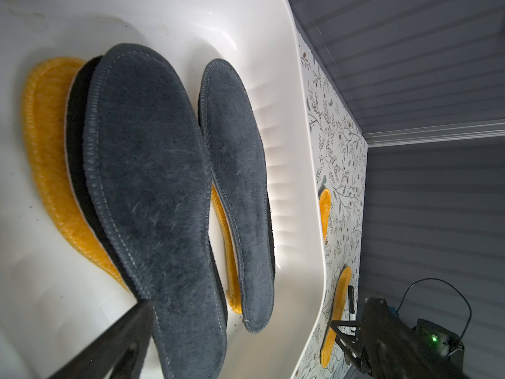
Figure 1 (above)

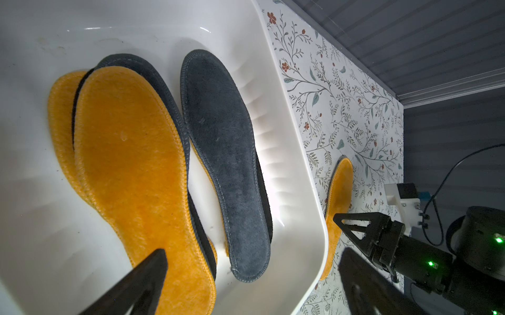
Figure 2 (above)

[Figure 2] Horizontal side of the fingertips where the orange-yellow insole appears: right
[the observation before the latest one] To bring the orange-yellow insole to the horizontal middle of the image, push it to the right.
